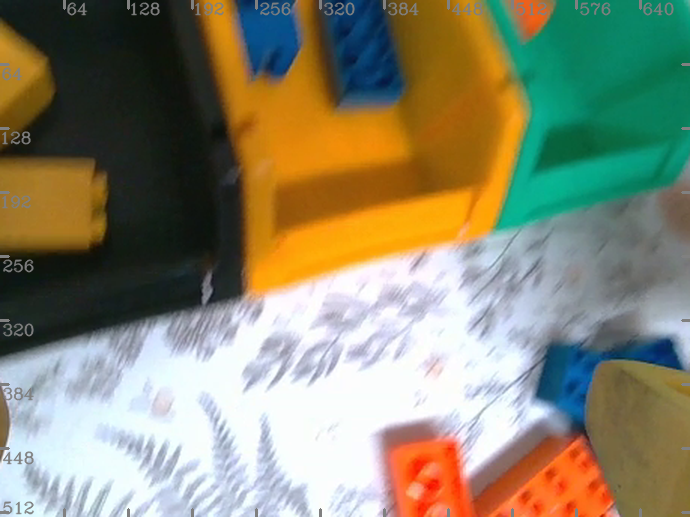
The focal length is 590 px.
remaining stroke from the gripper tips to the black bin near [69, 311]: 4.0 inches
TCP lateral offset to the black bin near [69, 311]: 3.2 inches to the left
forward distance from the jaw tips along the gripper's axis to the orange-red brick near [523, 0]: 10.1 inches
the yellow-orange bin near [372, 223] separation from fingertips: 6.2 inches
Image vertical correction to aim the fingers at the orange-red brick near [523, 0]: Up
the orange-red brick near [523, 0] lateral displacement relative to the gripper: 5.0 inches to the right
